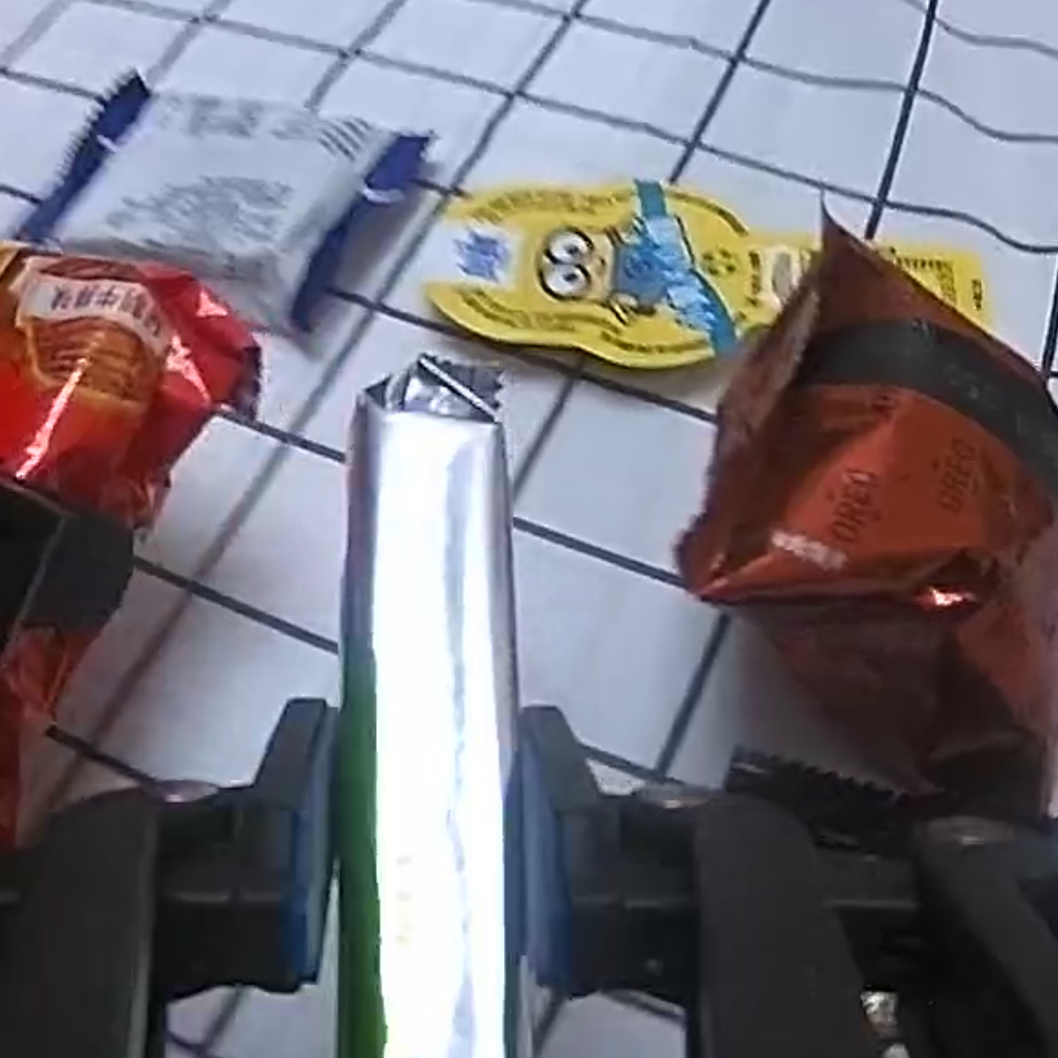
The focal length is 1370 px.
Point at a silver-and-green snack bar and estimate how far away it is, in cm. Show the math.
Position in the image: (430, 636)
Opposite edges: (342, 735), (518, 735)
Size in pixels = 518 - 342 = 176 px
Actual size ≈ 1.6 cm
Distance = focal length * actual size / size in pixels = 1370 * 1.6 / 176 = 12.5 cm
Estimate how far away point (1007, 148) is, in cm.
30.7
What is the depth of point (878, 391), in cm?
18.4
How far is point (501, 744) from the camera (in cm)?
12.4
